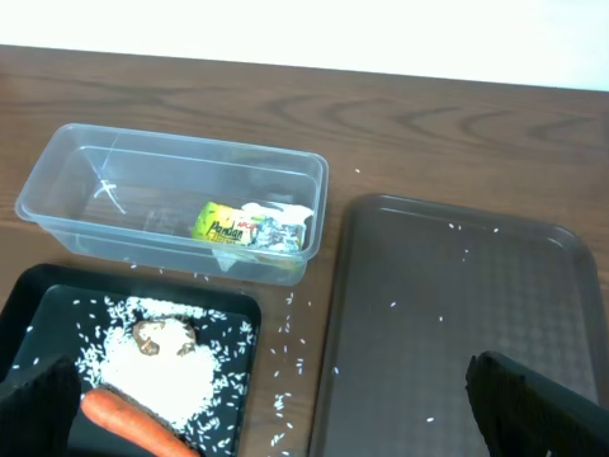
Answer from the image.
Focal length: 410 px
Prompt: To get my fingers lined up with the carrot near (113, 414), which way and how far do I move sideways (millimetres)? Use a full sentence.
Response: The horizontal offset in the image from the tool tip to the carrot near (113, 414) is 156 millimetres to the left.

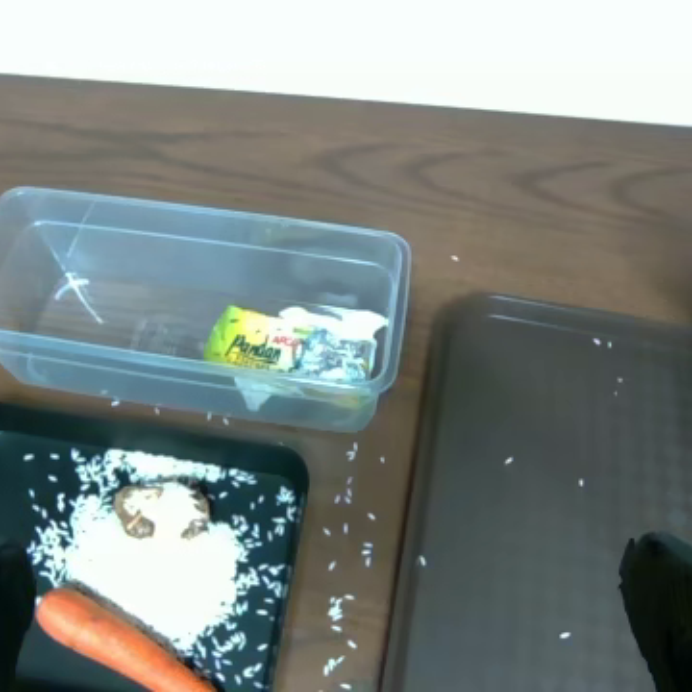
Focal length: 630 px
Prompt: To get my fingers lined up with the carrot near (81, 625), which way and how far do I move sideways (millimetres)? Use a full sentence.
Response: The horizontal offset in the image from the tool tip to the carrot near (81, 625) is 158 millimetres to the left.

